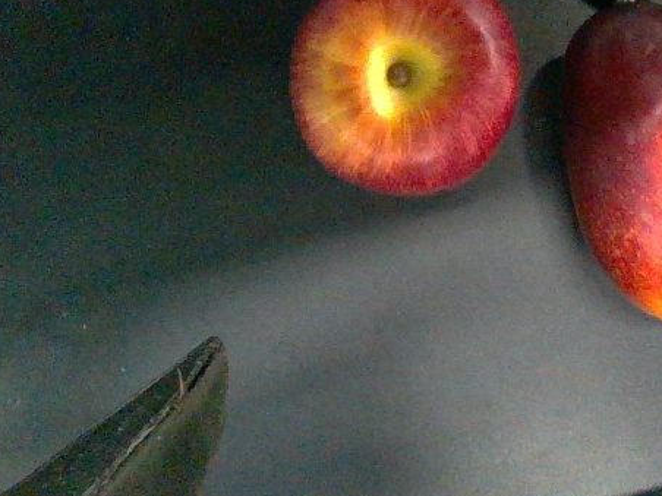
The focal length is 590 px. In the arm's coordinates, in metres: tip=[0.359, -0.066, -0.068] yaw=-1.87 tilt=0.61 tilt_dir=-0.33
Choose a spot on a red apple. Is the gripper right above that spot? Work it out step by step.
Red apple: pixel (404, 53)
Going straight down, the gripper lands at: (428, 316)
Error right in the picture: about -0.012 m
Error up in the picture: about 0.082 m
Picture right, in the arm's axes = (cos(yaw), sin(yaw)) = (cos(-1.87), sin(-1.87)) = (-0.295, -0.956)
Picture up, in the arm's axes = (-sin(yaw), cos(yaw)) = (0.956, -0.295)
Move = error right * picture right + error up * picture up = -0.012 * (-0.295, -0.956) + 0.082 * (0.956, -0.295) = (0.082, -0.013) m
New position = tip + move = (0.359, -0.066) + (0.082, -0.013) = (0.441, -0.079) m
Distance to move = sqrt(0.082^2 + (-0.013)^2) = 0.083 m
Lined up (within 0.02 m)? 0.083 >= 0.02, so no
